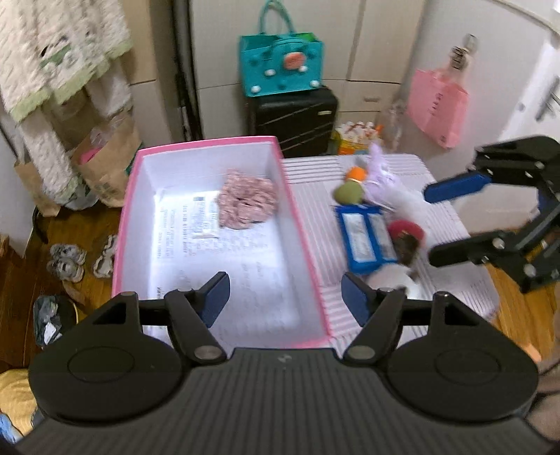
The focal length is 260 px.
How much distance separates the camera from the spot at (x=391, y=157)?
Approx. 52.9 centimeters
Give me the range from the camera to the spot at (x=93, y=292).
Approx. 87.6 centimeters
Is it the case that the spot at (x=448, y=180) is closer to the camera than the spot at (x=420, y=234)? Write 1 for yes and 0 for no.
1
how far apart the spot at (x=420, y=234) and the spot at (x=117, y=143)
Approx. 99.8 centimeters
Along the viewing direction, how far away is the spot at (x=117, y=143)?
Approx. 81.6 centimeters
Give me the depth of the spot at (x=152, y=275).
Approx. 32.0 centimeters
